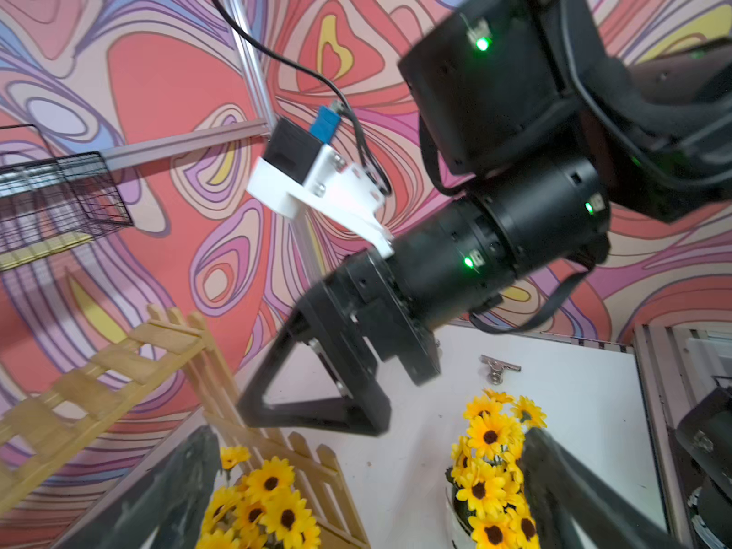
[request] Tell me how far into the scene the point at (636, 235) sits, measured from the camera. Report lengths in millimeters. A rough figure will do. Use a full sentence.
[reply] The estimated depth of the point at (636, 235) from the camera is 482 millimetres.
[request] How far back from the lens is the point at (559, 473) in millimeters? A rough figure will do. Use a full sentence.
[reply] The distance from the camera to the point at (559, 473) is 75 millimetres.
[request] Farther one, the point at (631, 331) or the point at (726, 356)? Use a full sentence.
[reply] Of the point at (631, 331) and the point at (726, 356), the camera is farther from the point at (631, 331).
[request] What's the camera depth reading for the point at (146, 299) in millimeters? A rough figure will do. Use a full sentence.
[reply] From the viewpoint of this photo, the point at (146, 299) is 575 millimetres away.
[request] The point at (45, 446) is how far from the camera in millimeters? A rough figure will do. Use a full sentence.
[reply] The range from the camera to the point at (45, 446) is 202 millimetres.
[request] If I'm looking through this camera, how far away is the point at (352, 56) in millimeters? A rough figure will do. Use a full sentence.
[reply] The range from the camera to the point at (352, 56) is 575 millimetres.
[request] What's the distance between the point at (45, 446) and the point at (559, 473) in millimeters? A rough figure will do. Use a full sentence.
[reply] Between the point at (45, 446) and the point at (559, 473), the distance is 293 millimetres.
